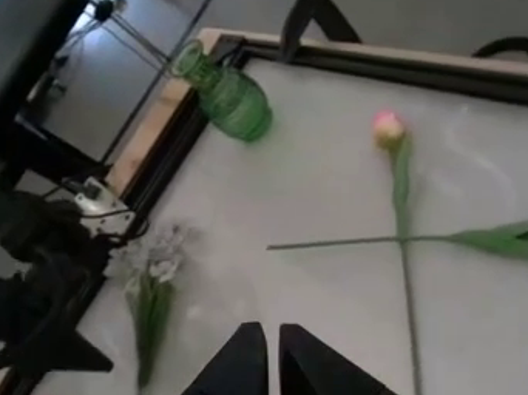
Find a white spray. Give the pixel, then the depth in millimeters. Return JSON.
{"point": [153, 278], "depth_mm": 661}

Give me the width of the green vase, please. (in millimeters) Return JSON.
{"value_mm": 67}

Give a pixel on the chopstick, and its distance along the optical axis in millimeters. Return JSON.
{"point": null, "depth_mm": null}

